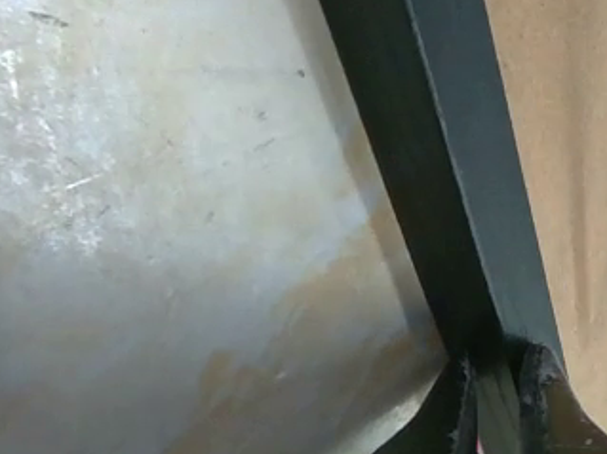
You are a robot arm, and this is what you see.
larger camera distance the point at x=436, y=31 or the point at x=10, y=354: point at x=436, y=31
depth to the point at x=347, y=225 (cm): 12.4
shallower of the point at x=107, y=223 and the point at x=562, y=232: point at x=107, y=223
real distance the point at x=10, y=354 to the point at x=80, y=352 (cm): 0.8
